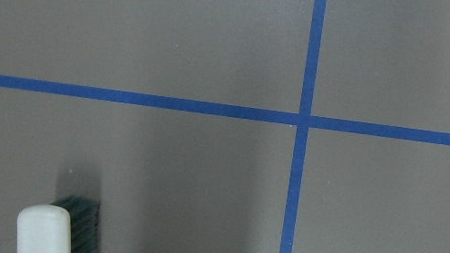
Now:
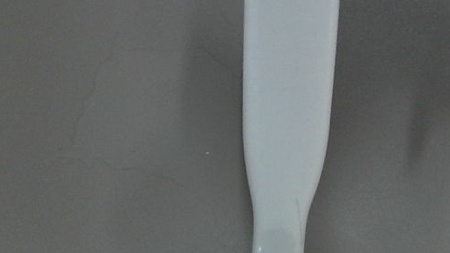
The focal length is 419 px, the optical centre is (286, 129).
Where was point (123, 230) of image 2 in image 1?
out of view
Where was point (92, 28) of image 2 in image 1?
out of view
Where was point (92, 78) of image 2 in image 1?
out of view
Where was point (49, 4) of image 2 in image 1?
out of view
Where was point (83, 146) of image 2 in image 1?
out of view
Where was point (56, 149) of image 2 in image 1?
out of view
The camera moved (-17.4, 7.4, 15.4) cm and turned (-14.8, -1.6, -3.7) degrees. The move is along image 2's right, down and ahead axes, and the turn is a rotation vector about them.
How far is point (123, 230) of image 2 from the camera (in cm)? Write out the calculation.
Match in image 1: out of view, so can't triangulate
Estimated depth ≈ 25.2 cm
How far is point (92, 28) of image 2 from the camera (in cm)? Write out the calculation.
Match in image 1: out of view, so can't triangulate
Estimated depth ≈ 22.7 cm
